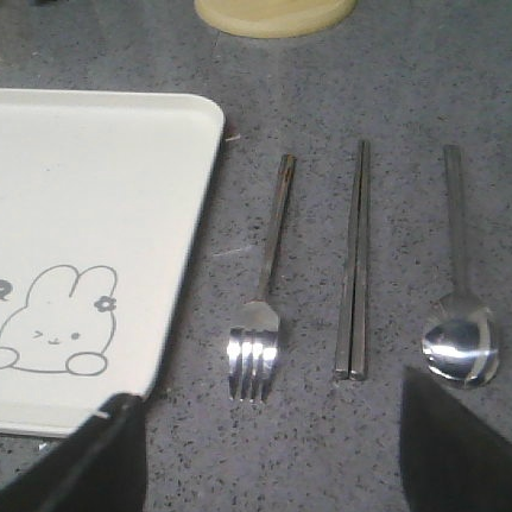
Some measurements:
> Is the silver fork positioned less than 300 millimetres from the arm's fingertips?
yes
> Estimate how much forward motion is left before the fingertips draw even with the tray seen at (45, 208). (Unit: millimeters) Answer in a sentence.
The fingertips would draw even with the tray after a forward move of 260 millimetres.
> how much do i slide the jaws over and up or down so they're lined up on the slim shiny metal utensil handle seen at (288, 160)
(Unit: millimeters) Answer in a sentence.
Pointing the fingers straight at the slim shiny metal utensil handle seen at (288, 160) calls for a shift of 10 millimetres to the right and 4 millimetres up.
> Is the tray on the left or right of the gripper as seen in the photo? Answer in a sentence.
To grasp the tray, the jaws have to slide left.
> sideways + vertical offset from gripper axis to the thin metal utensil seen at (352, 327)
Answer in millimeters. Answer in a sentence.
To line the gripper up with the thin metal utensil seen at (352, 327) in its own frame, it should move 40 millimetres to the right and 60 millimetres down.
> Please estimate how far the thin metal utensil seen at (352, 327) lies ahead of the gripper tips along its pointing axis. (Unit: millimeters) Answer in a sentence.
Counting only the direction the gripper points, the thin metal utensil seen at (352, 327) is ahead of the jaw tips by 171 millimetres.
